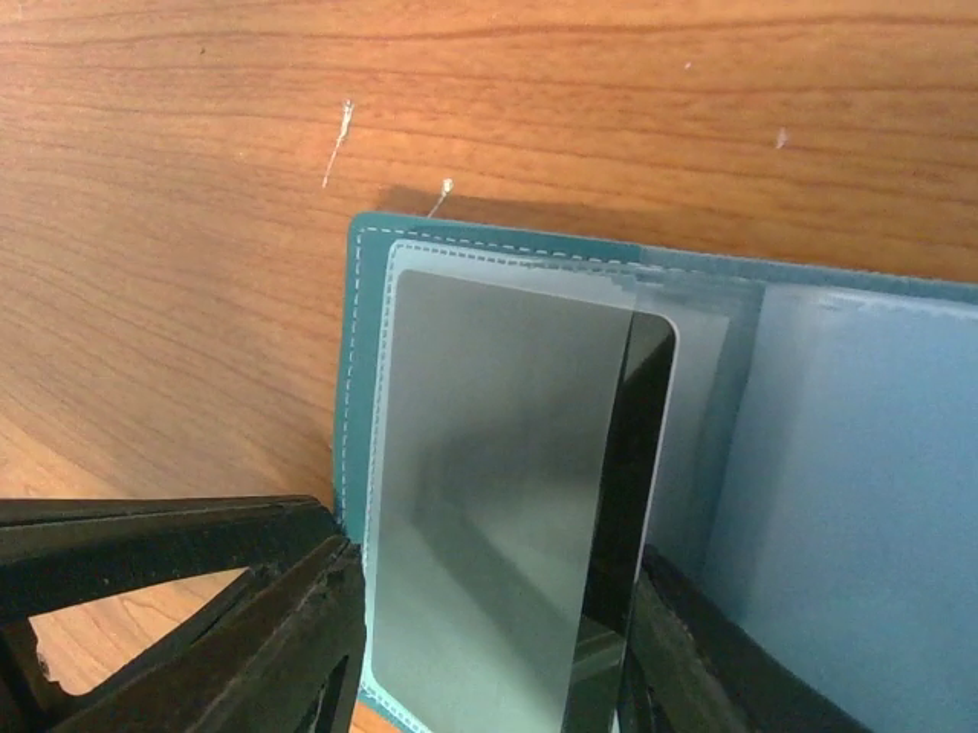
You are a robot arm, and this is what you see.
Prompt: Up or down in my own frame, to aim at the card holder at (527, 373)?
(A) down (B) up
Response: (B) up

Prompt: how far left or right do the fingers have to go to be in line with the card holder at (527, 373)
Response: right by 4 millimeters

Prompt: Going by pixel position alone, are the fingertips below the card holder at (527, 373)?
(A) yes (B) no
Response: (A) yes

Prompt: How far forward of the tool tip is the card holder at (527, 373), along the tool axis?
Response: 11 millimeters

